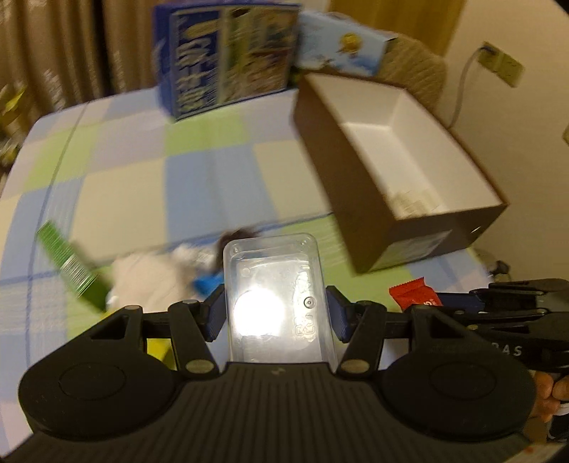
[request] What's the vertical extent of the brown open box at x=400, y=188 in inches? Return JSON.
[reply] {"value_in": 4.8}
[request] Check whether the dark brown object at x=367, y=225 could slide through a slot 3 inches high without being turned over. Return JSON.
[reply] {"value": false}
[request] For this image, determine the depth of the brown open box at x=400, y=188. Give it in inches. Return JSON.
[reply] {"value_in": 17.3}
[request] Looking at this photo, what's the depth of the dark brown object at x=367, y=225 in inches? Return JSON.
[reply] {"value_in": 11.2}
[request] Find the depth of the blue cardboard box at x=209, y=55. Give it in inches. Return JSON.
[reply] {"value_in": 15.5}
